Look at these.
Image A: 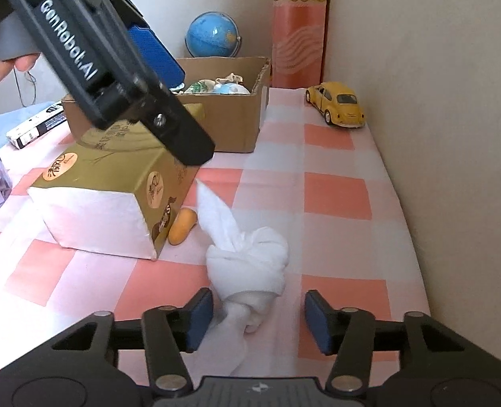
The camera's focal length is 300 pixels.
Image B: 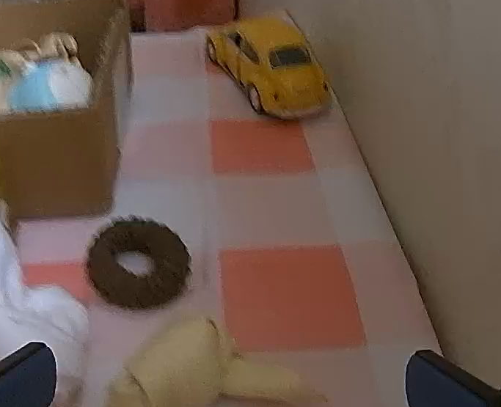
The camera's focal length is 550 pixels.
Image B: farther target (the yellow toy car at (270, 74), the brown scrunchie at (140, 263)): the yellow toy car
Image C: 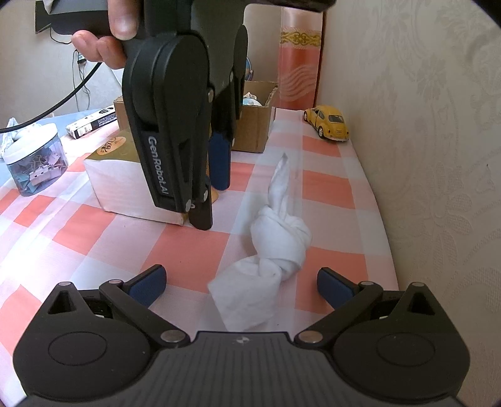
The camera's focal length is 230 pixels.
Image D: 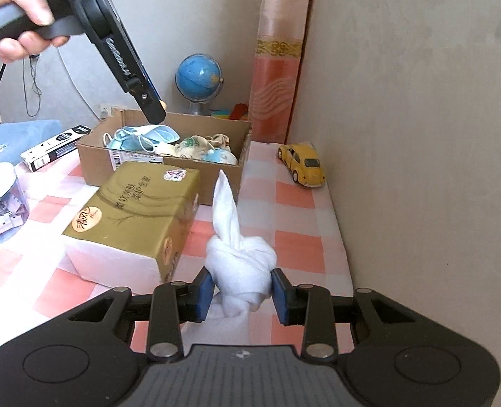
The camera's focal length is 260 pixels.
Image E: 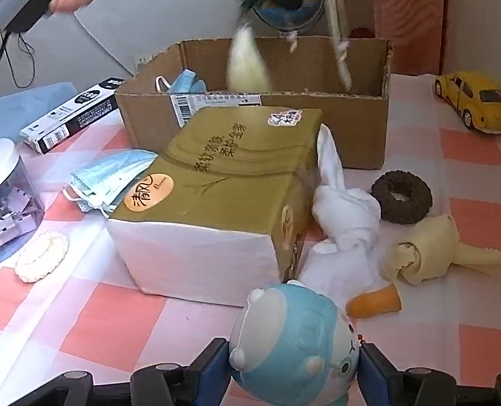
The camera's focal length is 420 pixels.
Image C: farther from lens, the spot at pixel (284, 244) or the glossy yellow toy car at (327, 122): the glossy yellow toy car at (327, 122)
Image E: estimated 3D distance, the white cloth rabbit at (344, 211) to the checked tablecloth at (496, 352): 115 millimetres
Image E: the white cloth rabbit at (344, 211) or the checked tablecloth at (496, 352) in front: the checked tablecloth
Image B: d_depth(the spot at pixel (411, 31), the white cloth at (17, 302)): 54 millimetres
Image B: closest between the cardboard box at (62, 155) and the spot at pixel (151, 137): the cardboard box at (62, 155)
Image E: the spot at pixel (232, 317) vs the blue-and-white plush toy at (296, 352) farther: the spot at pixel (232, 317)
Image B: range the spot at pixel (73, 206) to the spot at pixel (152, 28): 648 millimetres
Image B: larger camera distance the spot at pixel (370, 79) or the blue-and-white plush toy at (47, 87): the spot at pixel (370, 79)
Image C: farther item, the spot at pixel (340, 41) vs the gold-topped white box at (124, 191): the spot at pixel (340, 41)
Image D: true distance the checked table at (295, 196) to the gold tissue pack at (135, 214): 226 millimetres
